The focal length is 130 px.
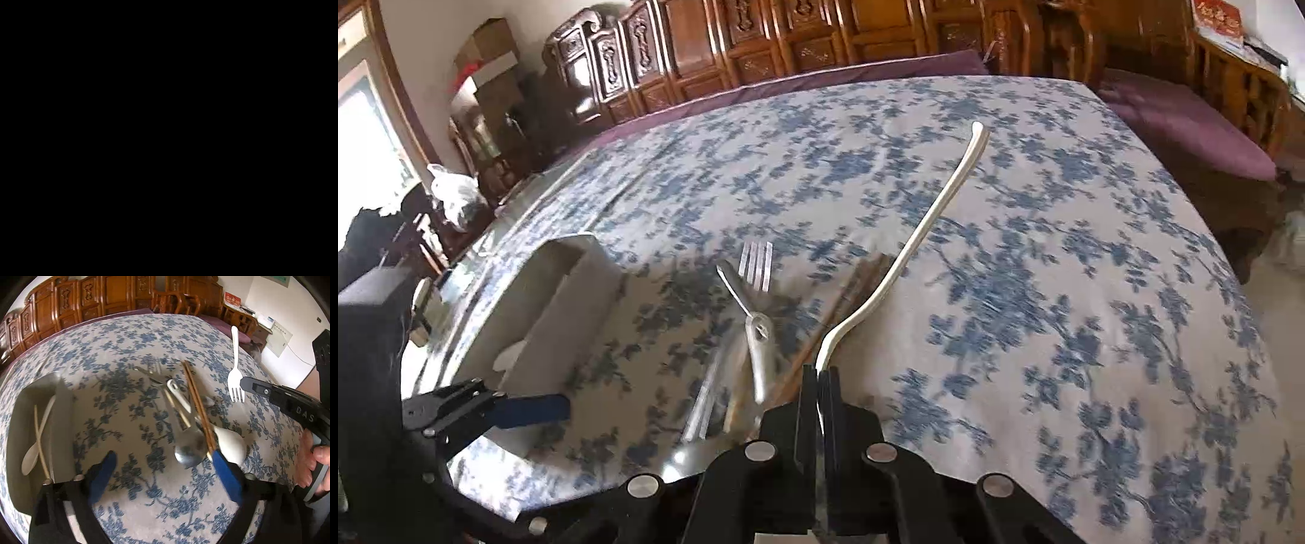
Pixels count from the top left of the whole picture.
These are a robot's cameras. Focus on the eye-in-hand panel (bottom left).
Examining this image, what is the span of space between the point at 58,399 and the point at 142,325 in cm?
38.6

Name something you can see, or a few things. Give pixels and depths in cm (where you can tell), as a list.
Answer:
- tabletop (128, 344): 27.8 cm
- white spoon (31, 458)
- grey tray (64, 424): 13.0 cm
- white plastic fork (236, 383): 15.0 cm

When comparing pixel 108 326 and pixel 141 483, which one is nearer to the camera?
pixel 141 483

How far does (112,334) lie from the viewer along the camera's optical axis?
12.09 inches

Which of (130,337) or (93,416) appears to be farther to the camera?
(130,337)

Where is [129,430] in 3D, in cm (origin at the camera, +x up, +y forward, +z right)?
(-1.9, 16.6, -4.8)

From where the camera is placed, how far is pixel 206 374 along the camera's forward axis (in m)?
0.248

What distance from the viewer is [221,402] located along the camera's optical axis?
212 mm

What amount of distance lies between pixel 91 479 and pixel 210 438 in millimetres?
145

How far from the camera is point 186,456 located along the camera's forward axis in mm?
153

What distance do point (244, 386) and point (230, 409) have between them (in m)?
0.079

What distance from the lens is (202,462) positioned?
155mm

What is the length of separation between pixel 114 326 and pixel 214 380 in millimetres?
389

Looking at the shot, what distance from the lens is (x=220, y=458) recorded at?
3.84 inches

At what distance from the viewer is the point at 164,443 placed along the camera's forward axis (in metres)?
0.163

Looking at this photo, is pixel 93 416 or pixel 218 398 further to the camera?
pixel 218 398

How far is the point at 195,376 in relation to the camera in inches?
9.39

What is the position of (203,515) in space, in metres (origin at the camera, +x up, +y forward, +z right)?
(-0.125, 0.117, 0.049)
